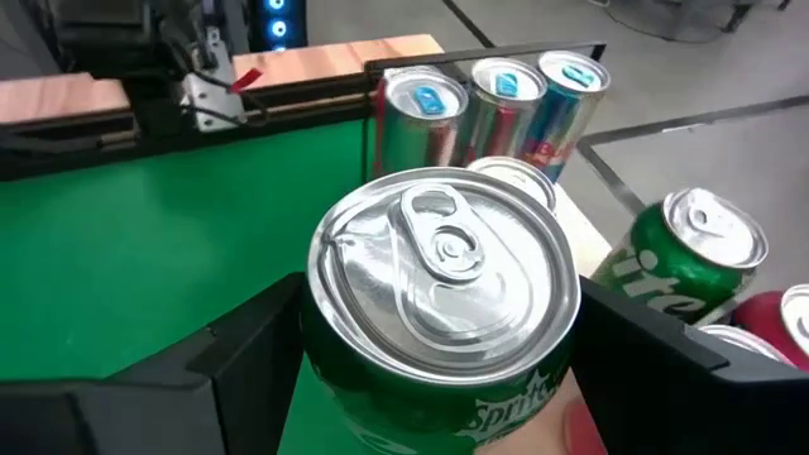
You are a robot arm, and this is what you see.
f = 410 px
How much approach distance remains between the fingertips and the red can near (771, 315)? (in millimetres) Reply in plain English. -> Moving straight along its axis, the tool tip reaches the level of the red can near (771, 315) after 78 mm.
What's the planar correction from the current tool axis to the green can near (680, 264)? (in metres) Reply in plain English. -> The in-plane displacement from the gripper axis to the green can near (680, 264) amounts to 0.143 m right and 0.044 m down.
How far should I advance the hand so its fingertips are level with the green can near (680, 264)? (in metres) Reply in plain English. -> The gripper's remaining advance to be level with the green can near (680, 264) is 0.106 m.
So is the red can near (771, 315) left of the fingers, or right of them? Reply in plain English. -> Relative to the end effector, the red can near (771, 315) falls on the right.
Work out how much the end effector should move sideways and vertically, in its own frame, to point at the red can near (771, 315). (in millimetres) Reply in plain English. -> The alignment correction needed for the red can near (771, 315) in the gripper's own frame is 174 mm right and 58 mm down.
